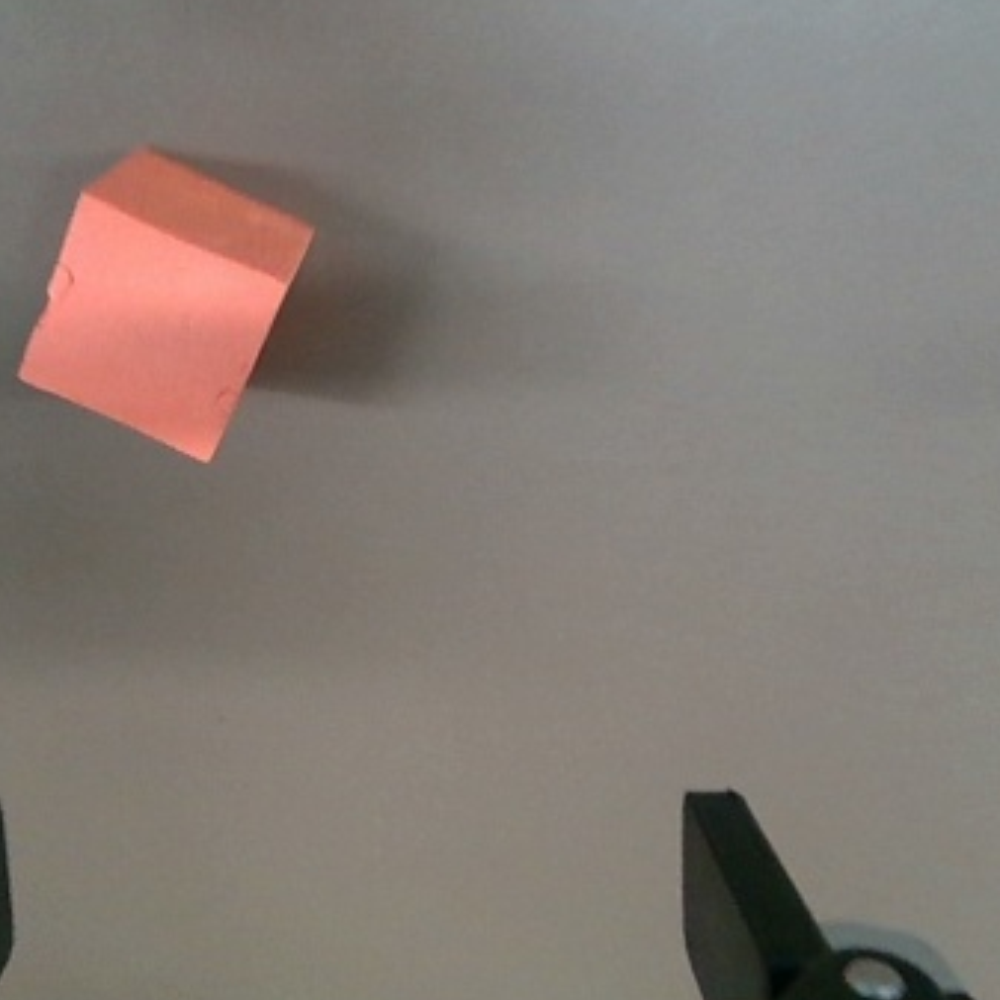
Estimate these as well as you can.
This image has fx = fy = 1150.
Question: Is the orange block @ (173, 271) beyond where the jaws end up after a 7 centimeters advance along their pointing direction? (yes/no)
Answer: Yes

